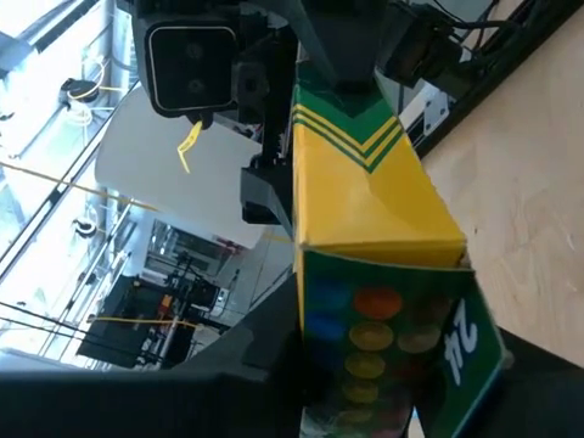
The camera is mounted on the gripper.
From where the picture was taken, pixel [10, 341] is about one hundred thirty-two inches away.
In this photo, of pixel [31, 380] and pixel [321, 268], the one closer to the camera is pixel [31, 380].
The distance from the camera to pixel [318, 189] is three inches.
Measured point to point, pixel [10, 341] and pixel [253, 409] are one hundred sixty-three inches apart.
